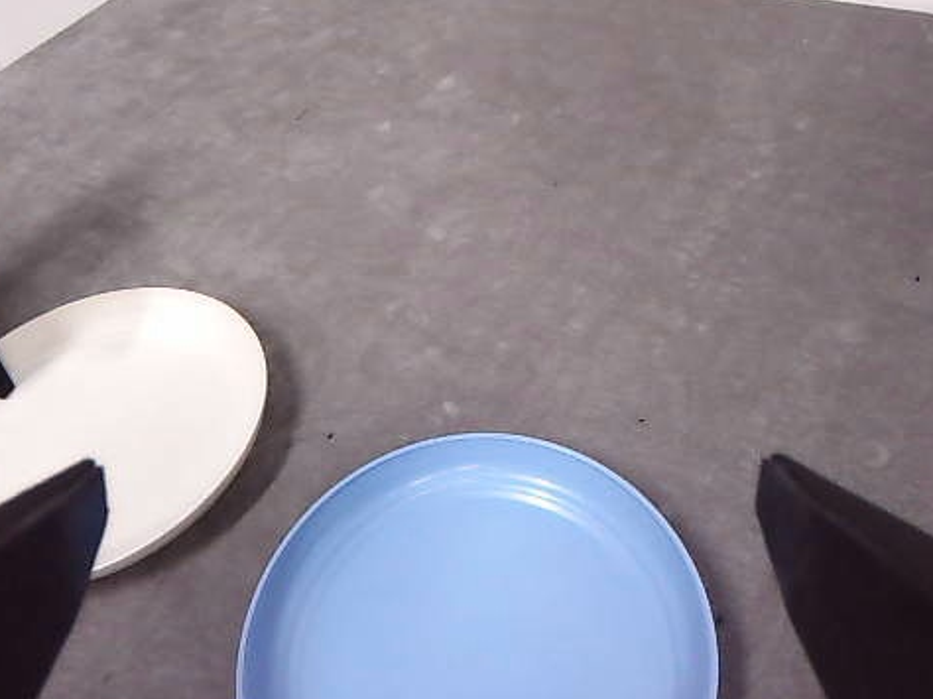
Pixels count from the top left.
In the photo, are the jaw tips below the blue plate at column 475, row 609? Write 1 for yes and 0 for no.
0
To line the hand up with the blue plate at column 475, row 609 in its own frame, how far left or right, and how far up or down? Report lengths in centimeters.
1.9 cm to the right, 21.2 cm down
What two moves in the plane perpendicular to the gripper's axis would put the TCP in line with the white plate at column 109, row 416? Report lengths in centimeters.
18.3 cm to the left, 18.6 cm down
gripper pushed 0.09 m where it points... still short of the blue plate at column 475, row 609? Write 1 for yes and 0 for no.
1
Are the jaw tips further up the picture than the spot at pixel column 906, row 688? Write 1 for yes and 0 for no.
1
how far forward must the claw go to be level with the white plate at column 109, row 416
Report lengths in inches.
13.3 in
